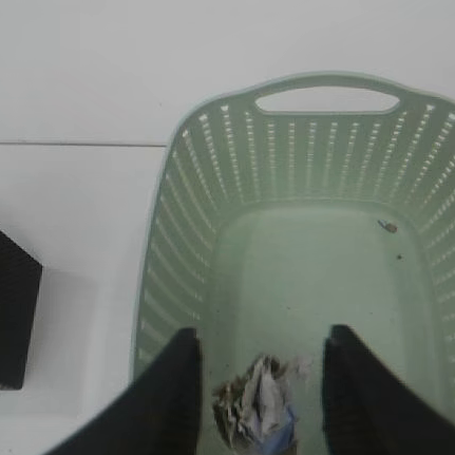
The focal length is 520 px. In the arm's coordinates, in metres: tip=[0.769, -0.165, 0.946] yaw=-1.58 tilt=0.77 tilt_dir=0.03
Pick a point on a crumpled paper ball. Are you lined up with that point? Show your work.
Crumpled paper ball: pixel (258, 422)
Spot straight below the gripper: (267, 383)
Gap right in the picture: about -0.005 m
Gap up in the picture: about -0.019 m
Picture right, in the arm's axes = (cos(yaw), sin(yaw)) = (cos(-1.58), sin(-1.58)) = (-0.009, -1.000)
Picture up, in the arm's axes = (-sin(yaw), cos(yaw)) = (1.000, -0.009)
Move = gap right * picture right + gap up * picture up = -0.005 * (-0.009, -1.000) + (-0.019) * (1.000, -0.009) = (-0.019, 0.005) m
New position = tip + move = (0.769, -0.165) + (-0.019, 0.005) = (0.750, -0.160) m
Length of the move = sqrt((-0.019)^2 + 0.005^2) = 0.01965 m
Lined up (within 0.02 m)? 0.01965 < 0.02, so yes
